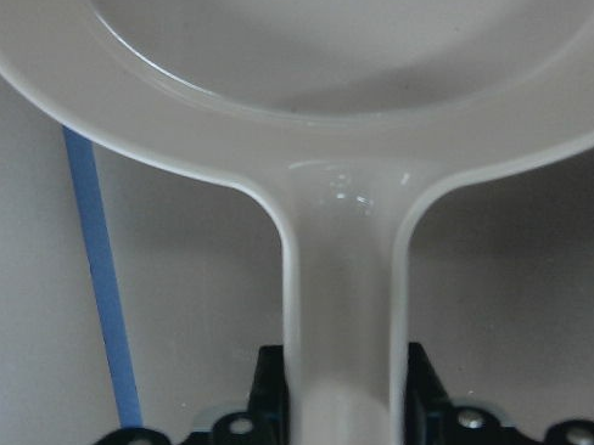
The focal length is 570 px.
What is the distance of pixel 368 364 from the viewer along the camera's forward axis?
5.54 inches

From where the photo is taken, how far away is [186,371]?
0.746 feet

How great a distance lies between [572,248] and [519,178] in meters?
0.034

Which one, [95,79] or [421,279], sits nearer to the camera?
[95,79]

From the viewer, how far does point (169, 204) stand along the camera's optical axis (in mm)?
209

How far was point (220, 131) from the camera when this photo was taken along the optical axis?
0.557ft

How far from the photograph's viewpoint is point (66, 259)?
0.217m

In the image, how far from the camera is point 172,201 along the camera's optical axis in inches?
8.20

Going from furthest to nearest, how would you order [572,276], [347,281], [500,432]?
[572,276], [347,281], [500,432]

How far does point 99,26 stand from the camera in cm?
18.0

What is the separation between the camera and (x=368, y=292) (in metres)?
0.142

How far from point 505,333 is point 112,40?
6.82 inches

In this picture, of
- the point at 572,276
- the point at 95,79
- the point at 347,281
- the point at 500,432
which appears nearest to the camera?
the point at 500,432

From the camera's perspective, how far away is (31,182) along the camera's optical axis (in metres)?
0.210

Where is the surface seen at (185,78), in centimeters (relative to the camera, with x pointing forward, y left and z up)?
(18.7, 3.6, 4.7)

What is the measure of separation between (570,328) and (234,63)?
0.512 feet

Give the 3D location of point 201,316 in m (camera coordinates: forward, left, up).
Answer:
(0.220, 0.037, -0.037)

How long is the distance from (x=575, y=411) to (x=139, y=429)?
18.7 centimetres

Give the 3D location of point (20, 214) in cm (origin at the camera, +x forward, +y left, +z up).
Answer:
(21.3, 10.3, 0.3)

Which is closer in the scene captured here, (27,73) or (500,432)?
(500,432)

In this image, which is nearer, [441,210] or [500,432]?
[500,432]

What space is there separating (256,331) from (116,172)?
7.9cm

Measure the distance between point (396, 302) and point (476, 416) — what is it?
39mm
